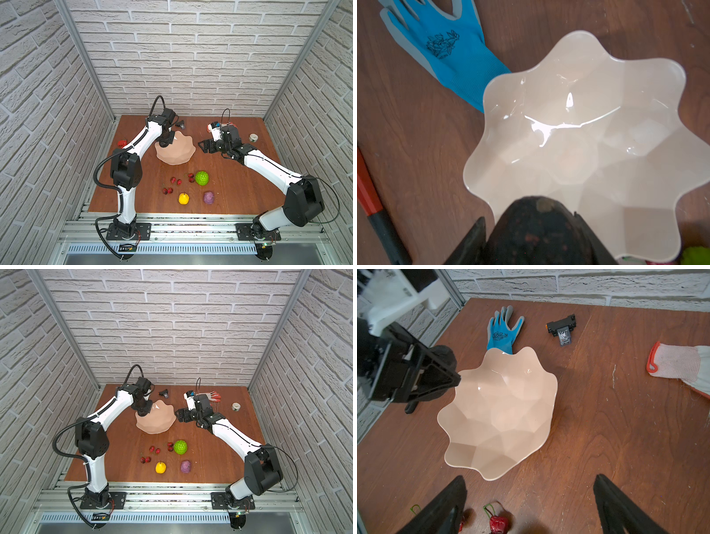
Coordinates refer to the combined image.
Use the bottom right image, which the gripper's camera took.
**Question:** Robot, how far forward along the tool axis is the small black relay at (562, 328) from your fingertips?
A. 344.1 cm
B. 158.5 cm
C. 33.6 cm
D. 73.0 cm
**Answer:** C

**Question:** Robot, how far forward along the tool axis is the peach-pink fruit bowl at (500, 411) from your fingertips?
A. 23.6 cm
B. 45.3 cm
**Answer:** A

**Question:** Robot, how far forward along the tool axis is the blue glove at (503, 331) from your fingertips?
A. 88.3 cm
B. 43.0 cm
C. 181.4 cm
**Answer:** B

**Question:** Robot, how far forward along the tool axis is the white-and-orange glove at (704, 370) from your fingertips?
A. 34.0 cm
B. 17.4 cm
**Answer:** B

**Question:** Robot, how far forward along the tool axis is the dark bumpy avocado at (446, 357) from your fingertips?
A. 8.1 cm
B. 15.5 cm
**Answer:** B

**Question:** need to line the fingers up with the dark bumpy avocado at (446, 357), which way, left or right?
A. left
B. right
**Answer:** A

